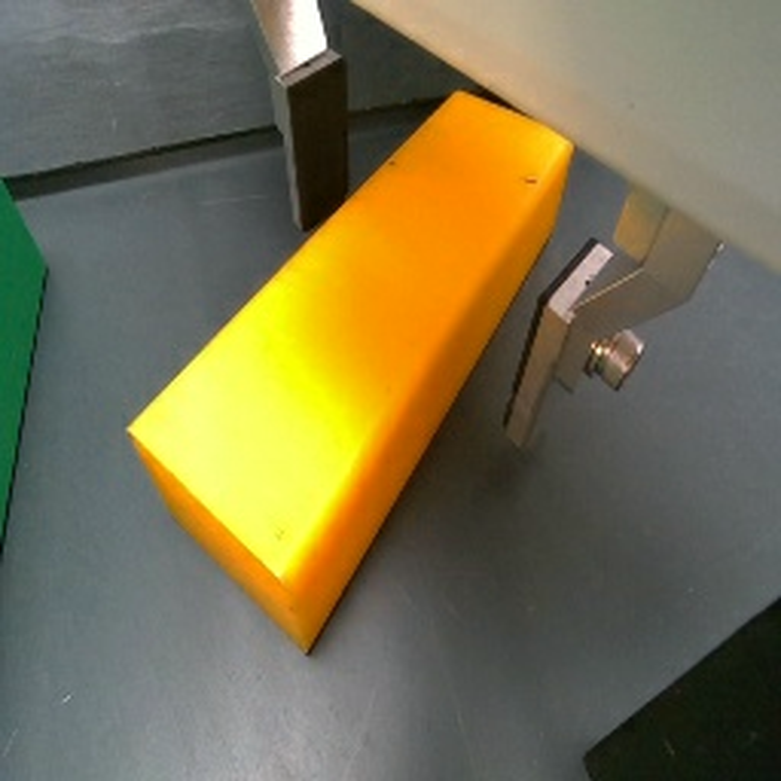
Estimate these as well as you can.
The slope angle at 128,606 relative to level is 0°.
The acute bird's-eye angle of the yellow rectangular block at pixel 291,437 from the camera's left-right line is 55°.
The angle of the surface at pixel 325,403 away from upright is 90°.
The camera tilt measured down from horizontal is 50°.
